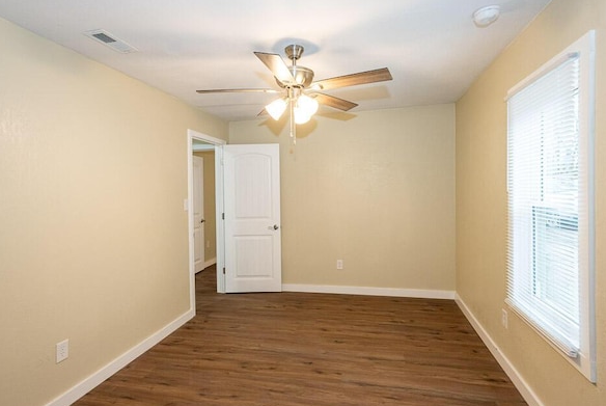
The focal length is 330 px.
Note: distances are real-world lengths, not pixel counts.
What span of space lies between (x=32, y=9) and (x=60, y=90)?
54 centimetres

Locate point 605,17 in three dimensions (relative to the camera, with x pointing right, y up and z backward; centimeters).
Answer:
(130, 80, -146)

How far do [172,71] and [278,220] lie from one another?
2.38 metres

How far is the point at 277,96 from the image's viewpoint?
135 inches

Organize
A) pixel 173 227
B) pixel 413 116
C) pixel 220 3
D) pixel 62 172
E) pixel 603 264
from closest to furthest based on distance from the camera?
pixel 603 264 → pixel 220 3 → pixel 62 172 → pixel 173 227 → pixel 413 116

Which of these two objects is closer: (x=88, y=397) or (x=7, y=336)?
(x=7, y=336)

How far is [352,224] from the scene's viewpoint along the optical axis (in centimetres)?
447

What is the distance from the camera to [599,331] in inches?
58.4

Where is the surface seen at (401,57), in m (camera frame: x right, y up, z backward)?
(0.77, 1.14, -2.61)

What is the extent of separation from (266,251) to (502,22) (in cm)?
354

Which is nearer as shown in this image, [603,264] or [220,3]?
[603,264]

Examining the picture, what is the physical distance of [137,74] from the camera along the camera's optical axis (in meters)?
2.78

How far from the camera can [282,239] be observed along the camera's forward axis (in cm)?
469

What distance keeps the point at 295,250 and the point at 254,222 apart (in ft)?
2.30

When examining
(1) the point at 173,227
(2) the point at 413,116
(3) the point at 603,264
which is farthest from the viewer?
(2) the point at 413,116

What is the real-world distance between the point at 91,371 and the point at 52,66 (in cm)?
217

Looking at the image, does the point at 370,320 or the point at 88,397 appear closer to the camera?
the point at 88,397

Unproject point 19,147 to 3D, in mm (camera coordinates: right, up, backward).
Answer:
(-1701, 328, -1925)

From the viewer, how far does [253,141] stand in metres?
4.71

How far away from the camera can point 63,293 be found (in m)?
2.19

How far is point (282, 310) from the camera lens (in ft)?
12.8

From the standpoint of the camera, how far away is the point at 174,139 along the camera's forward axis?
11.3 feet

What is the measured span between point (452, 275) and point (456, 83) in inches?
92.7
